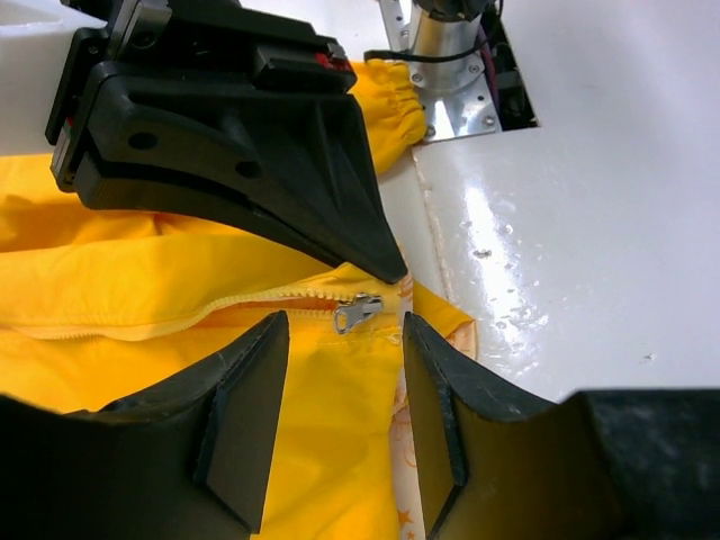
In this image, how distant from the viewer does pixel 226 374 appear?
9.4 centimetres

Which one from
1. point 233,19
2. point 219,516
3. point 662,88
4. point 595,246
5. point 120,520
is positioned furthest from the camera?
point 662,88

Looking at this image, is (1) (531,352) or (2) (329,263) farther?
(1) (531,352)

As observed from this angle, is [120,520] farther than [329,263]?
No

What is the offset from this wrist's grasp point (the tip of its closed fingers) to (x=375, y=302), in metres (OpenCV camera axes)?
(0.011, -0.005, 0.036)

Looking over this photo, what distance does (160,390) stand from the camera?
8.6 cm

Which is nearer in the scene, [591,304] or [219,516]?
[219,516]

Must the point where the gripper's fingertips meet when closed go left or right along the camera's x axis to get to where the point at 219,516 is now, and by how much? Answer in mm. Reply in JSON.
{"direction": "left", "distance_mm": 21}

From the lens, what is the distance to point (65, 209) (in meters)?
0.36

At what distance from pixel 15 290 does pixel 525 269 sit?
1.359 ft

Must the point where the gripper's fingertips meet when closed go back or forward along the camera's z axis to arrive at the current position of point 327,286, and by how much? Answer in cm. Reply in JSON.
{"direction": "forward", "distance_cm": 3.3}

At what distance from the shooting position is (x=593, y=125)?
1.429 ft

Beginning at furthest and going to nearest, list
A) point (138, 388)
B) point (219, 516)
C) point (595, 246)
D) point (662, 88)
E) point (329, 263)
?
point (662, 88) → point (595, 246) → point (138, 388) → point (329, 263) → point (219, 516)

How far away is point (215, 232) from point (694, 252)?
42.5 centimetres

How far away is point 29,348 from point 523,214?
44.8cm

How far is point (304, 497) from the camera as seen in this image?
0.33 m

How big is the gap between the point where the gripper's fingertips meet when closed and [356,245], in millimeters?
40

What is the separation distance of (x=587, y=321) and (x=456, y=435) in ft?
1.16

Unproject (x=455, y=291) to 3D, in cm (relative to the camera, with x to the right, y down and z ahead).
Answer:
(8.0, 1.9, 38.9)

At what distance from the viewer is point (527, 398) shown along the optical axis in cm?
7.8

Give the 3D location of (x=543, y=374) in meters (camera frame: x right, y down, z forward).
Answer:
(0.148, 0.086, 0.362)

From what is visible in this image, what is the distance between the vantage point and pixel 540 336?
1.221ft

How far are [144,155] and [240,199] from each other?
40 mm

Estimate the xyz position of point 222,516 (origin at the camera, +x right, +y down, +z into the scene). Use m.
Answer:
(-0.027, 0.047, 0.084)

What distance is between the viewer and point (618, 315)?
14.75 inches

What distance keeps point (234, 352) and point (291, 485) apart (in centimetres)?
25.5

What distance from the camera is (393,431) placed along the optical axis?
0.35 meters
